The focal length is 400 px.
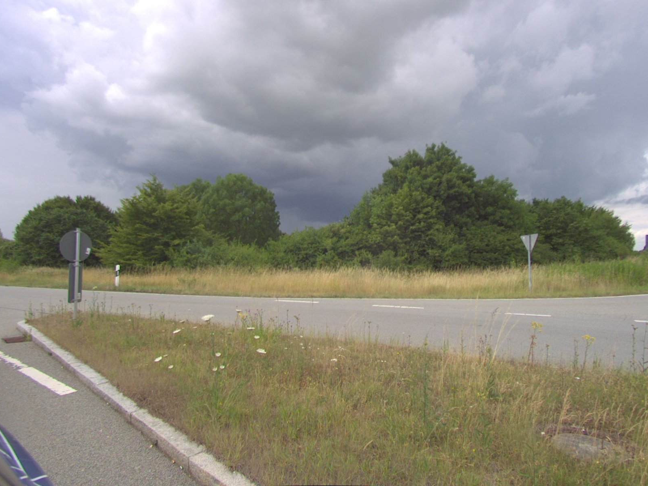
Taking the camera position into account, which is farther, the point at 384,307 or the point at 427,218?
the point at 427,218

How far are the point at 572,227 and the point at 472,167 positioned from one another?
989 cm

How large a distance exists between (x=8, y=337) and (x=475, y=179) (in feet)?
99.0

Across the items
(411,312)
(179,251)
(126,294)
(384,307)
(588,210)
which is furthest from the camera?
(588,210)

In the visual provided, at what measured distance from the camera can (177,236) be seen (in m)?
27.1

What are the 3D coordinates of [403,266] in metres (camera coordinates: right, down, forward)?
(5.10, 1.44, 25.83)

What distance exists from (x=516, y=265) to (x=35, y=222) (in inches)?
1909

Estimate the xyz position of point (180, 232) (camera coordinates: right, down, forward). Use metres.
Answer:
(-9.81, -0.71, 27.64)

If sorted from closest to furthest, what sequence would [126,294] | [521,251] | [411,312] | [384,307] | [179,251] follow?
[411,312]
[384,307]
[126,294]
[179,251]
[521,251]

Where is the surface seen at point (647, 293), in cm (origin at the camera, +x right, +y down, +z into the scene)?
(1239, 186, 1539)

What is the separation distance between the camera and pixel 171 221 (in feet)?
85.8

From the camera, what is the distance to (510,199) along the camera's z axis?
3017cm

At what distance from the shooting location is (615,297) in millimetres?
13895

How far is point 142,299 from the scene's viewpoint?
13.7m

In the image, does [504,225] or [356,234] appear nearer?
[356,234]

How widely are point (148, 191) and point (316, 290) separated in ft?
55.4

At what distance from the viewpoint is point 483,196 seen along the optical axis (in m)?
32.0

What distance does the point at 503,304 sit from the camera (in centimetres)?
1201

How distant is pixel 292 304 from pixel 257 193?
22.1 meters

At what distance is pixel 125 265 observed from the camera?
25.7 meters

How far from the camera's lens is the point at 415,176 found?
2920cm

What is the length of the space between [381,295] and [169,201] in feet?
57.4

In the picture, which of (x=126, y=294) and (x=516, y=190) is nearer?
(x=126, y=294)
